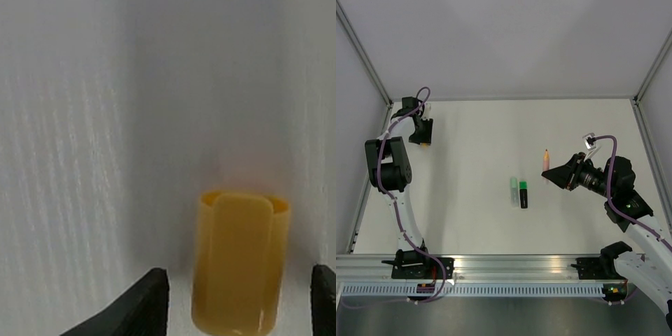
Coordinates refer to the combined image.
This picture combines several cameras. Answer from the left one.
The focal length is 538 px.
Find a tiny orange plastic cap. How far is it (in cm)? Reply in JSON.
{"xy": [239, 264], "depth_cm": 13.9}
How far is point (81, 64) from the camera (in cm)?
13.5
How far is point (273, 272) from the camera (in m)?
0.14
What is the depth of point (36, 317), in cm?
16.7
